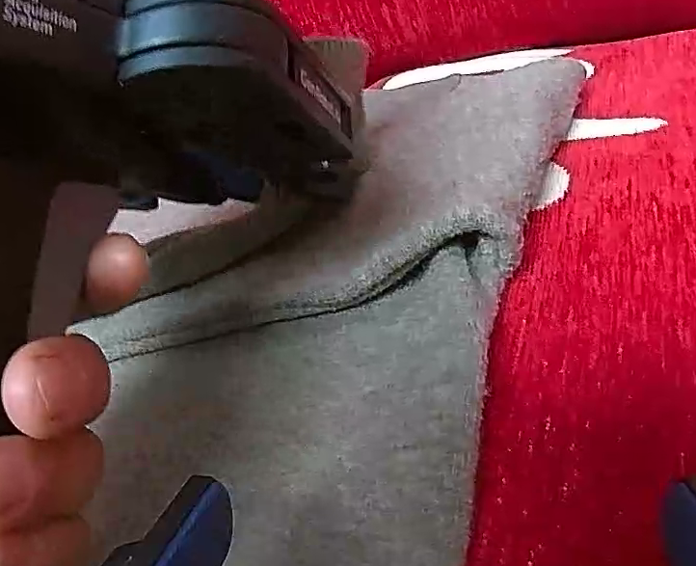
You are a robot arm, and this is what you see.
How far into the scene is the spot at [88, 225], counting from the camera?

It's about 12.5 centimetres away.

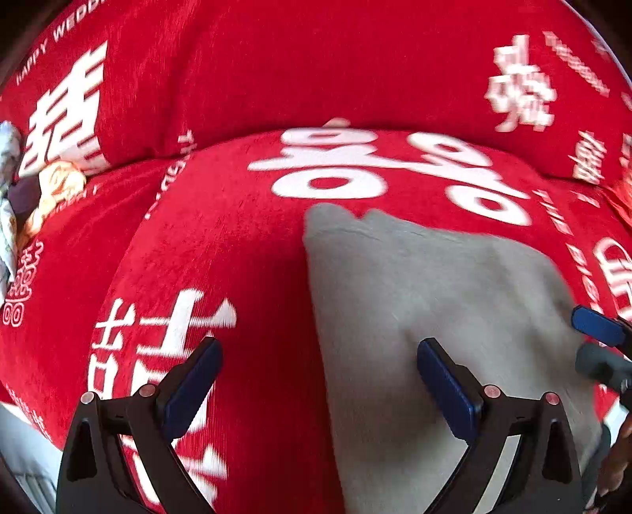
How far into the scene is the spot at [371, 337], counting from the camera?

It's about 12.2 centimetres away.

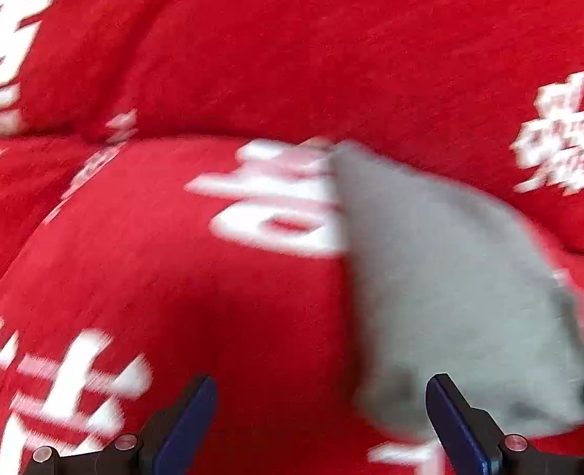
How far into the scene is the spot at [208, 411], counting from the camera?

It's about 10.0 centimetres away.

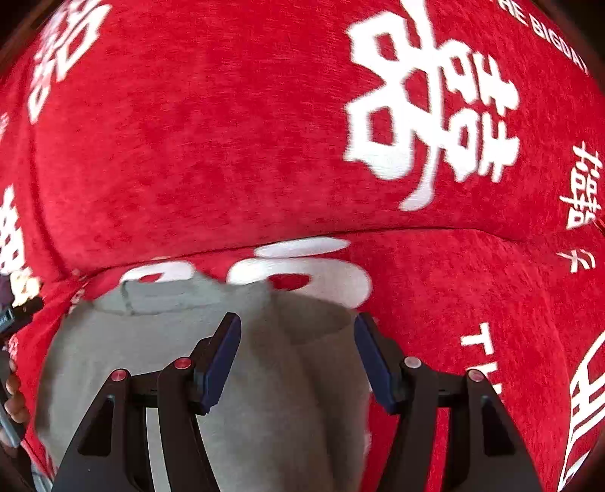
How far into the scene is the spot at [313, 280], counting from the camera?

It's about 22.3 centimetres away.

